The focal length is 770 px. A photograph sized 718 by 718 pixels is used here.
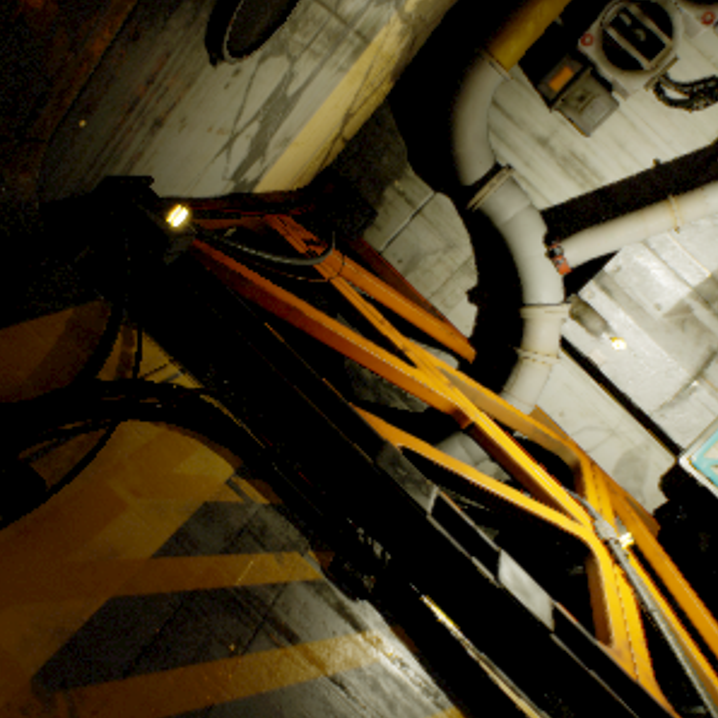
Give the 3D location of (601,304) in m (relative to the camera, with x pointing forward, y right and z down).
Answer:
(8.78, 2.63, -0.57)

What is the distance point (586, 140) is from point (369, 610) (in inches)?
271

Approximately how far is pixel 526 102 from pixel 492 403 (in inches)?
134

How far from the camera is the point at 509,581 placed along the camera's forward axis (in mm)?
4786

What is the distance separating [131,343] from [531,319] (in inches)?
228

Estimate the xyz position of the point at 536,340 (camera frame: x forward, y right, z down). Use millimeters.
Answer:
(8675, 1910, -174)

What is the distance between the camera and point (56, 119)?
12.0 ft

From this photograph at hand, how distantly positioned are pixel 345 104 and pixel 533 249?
8.27 ft

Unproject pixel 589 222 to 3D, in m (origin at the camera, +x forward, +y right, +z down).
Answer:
(9.04, 2.56, -1.51)

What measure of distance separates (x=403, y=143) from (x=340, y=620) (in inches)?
276

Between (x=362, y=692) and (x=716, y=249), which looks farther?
(x=716, y=249)

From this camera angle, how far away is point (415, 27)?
7856 millimetres

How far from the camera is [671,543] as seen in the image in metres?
9.37

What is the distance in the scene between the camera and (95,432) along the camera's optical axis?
9.88 ft

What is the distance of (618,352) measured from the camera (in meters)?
8.86

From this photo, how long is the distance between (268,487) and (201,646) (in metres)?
1.15

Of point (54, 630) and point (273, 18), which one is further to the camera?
point (273, 18)

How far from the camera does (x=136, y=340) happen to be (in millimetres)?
3774

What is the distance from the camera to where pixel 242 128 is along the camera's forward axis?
590cm

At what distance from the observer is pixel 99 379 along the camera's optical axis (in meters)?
3.16

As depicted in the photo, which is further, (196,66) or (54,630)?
(196,66)

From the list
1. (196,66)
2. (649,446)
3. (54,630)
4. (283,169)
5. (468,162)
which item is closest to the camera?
(54,630)

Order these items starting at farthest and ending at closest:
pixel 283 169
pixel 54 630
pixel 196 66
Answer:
pixel 283 169
pixel 196 66
pixel 54 630
